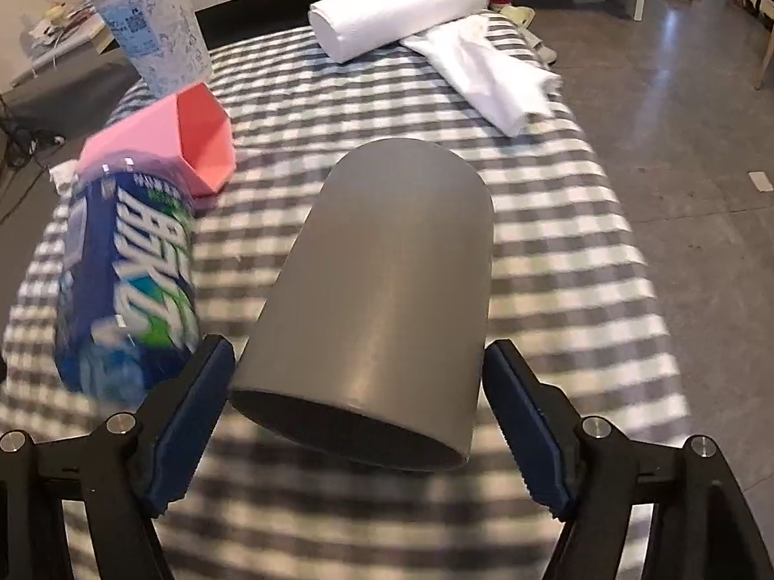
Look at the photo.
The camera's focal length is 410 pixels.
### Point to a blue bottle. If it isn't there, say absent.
column 127, row 278

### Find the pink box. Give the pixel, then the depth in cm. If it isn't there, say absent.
column 160, row 148, 19.5 centimetres

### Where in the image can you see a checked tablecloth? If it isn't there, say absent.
column 558, row 254

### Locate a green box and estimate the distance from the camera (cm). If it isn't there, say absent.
absent

